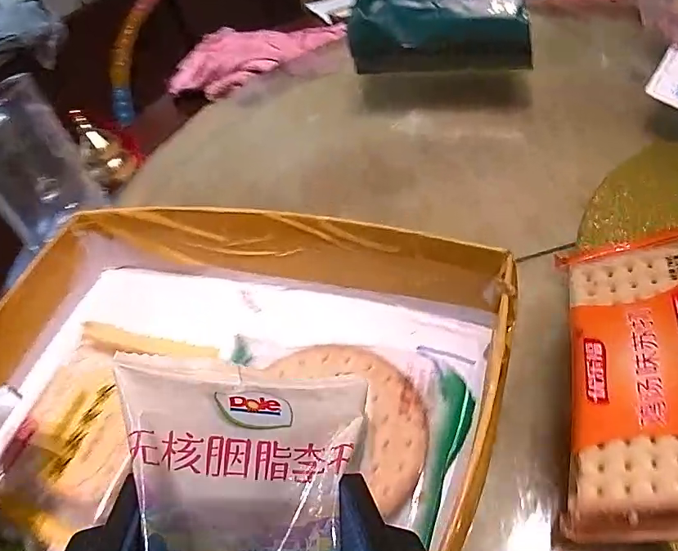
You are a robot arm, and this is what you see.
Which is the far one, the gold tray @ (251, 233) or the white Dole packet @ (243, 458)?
gold tray
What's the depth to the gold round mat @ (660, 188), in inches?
10.0
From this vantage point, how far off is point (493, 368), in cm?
14.0
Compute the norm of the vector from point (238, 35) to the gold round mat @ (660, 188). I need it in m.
0.456
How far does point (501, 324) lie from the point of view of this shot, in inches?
5.9
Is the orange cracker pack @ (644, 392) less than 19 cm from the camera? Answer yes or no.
Yes.
